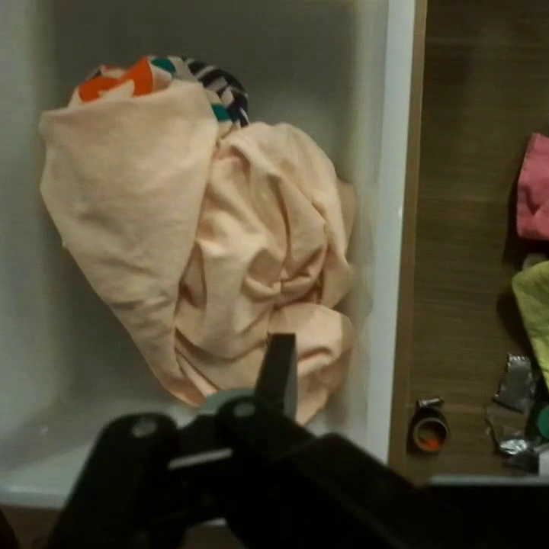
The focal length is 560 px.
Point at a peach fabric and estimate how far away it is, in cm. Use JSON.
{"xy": [203, 214], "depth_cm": 35.1}
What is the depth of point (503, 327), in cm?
70.7
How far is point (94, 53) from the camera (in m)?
0.383
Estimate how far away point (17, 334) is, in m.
0.380
